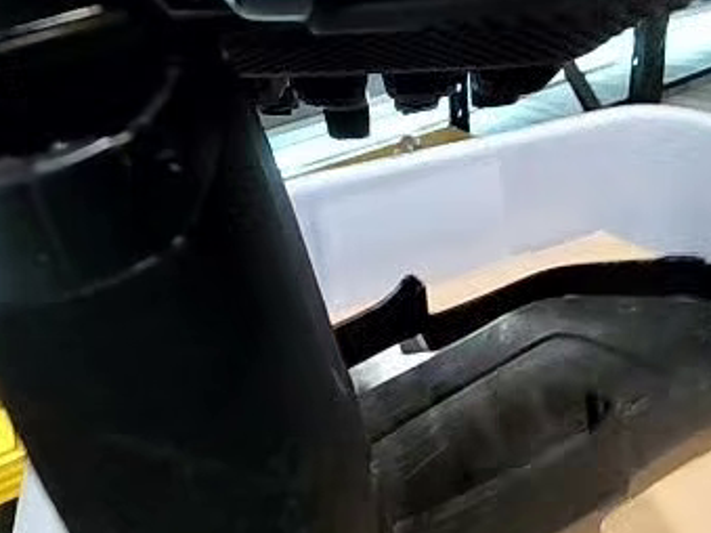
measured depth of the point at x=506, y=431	0.275 m
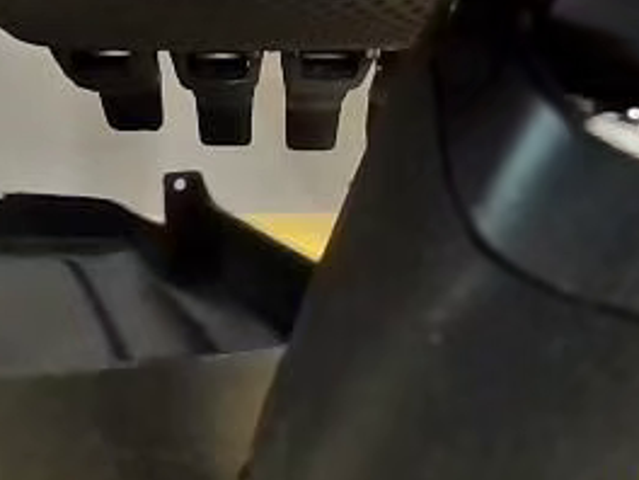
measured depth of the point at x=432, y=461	0.067 m
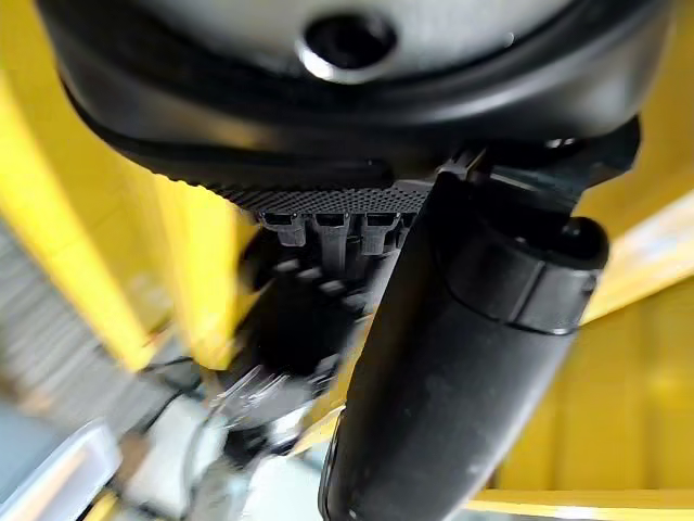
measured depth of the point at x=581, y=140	0.052 m
